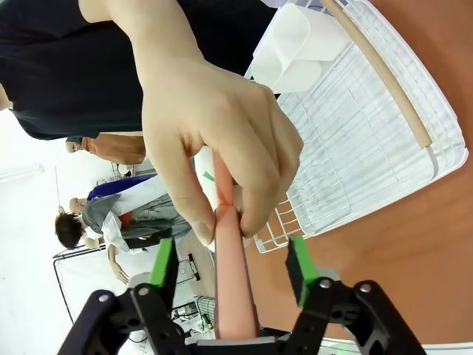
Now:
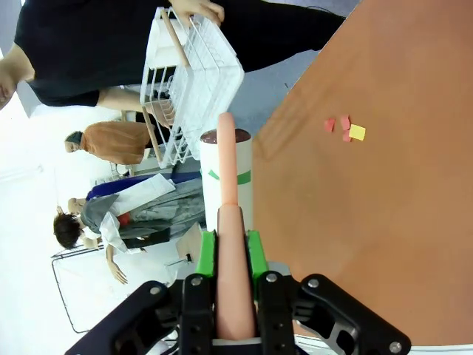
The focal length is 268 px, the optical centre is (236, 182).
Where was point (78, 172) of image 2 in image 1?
[80, 172]
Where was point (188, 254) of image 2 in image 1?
[189, 254]
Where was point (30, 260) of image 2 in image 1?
[32, 261]
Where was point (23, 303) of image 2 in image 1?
[24, 304]
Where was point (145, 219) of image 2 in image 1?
[147, 219]
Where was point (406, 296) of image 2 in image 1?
[409, 295]
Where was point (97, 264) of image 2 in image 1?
[99, 264]
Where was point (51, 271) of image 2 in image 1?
[53, 271]
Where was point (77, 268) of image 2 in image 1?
[78, 268]
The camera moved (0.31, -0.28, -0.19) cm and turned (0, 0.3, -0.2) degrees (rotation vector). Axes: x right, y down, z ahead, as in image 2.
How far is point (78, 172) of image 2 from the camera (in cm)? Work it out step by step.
Same point in image 1: (80, 172)
Lens distortion: too large to triangulate
Estimated depth ≈ 346.5 cm
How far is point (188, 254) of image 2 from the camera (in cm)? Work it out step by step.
Same point in image 1: (189, 254)
Lens distortion: small
With the camera's turn undone = (189, 254) rotated by (0, -0.3, 0.2) degrees = (187, 254)
Parallax in x = 187 - 188 = -1 px, too small to triangulate
Estimated depth ≈ 250.0 cm
